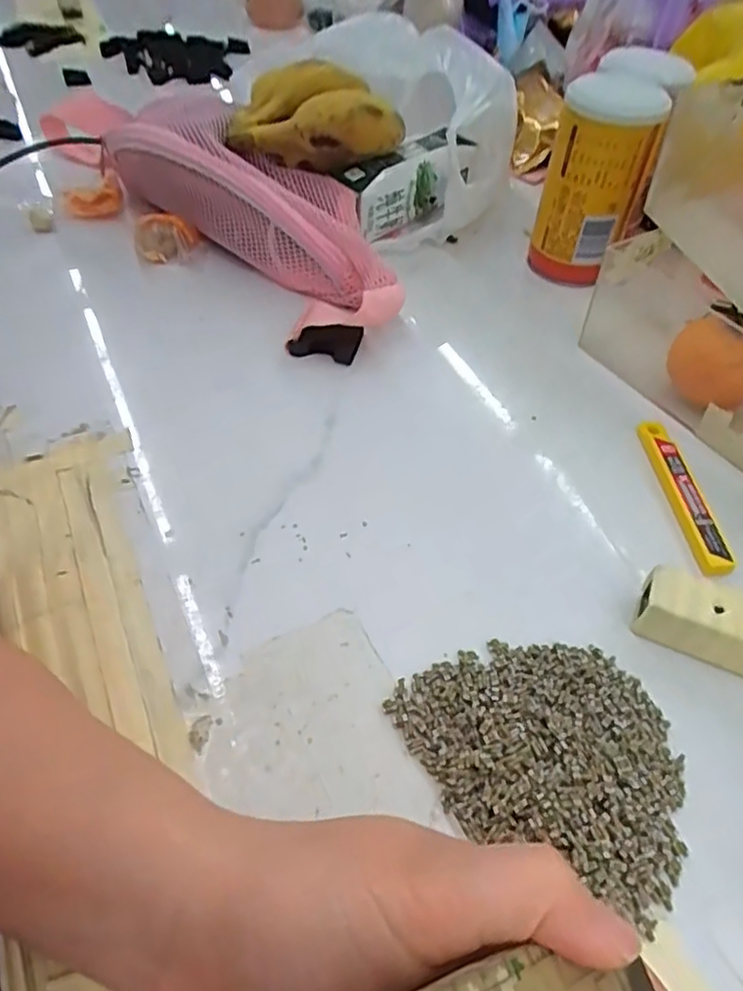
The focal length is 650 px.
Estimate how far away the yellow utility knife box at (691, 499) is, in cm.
35.4
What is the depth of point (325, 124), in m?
0.439
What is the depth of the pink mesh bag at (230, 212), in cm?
48.1
